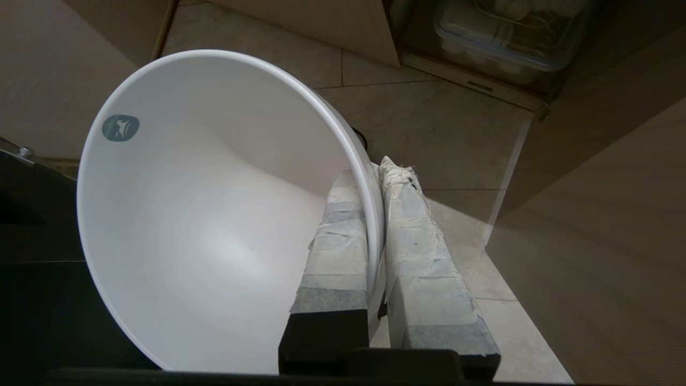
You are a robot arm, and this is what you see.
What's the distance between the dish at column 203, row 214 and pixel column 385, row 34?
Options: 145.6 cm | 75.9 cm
75.9 cm
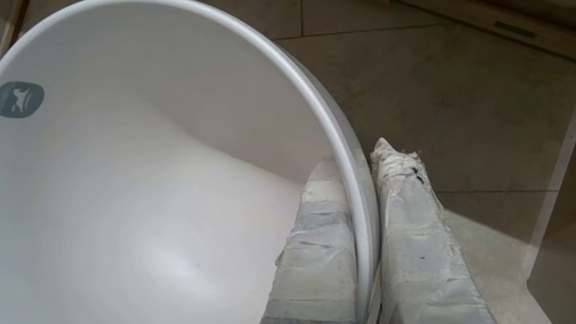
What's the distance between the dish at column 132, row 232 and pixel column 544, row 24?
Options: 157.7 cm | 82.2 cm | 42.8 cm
82.2 cm
